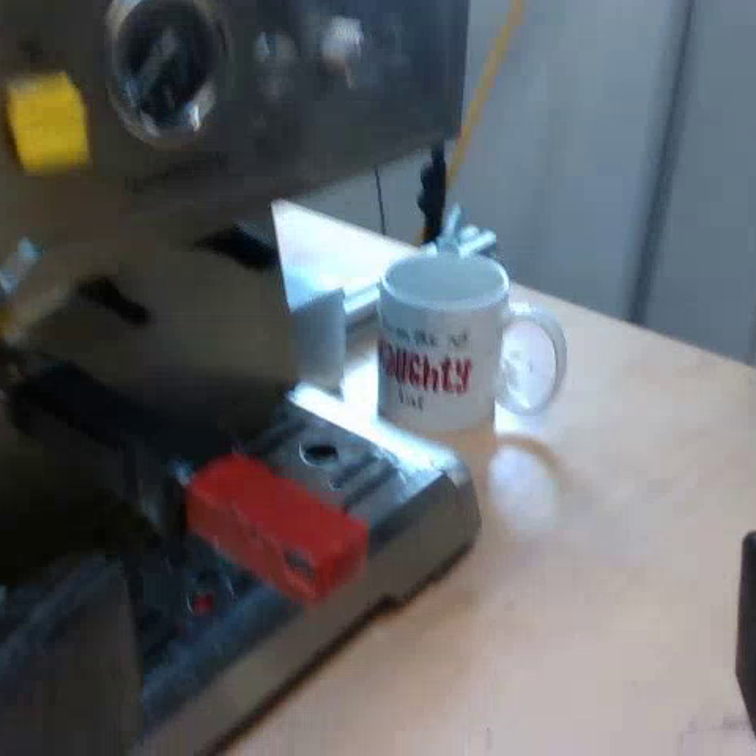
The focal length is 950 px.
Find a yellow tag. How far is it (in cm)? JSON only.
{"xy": [46, 118], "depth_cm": 24.7}
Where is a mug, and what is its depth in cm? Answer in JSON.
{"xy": [440, 363], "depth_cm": 57.9}
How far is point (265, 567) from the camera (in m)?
0.231
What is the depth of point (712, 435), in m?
0.620
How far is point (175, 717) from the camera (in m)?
0.362
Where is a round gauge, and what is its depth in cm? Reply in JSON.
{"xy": [169, 65], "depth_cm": 27.7}
